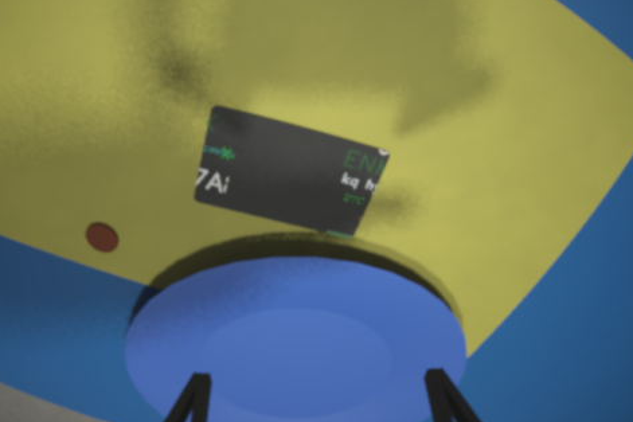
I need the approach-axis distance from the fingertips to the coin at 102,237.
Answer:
113 millimetres
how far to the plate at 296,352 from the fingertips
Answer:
167 millimetres
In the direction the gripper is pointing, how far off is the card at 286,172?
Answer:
111 millimetres
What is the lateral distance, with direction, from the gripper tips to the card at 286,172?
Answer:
left: 9 millimetres
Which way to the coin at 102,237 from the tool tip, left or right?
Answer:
left
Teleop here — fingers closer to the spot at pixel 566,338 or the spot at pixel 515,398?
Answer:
the spot at pixel 566,338
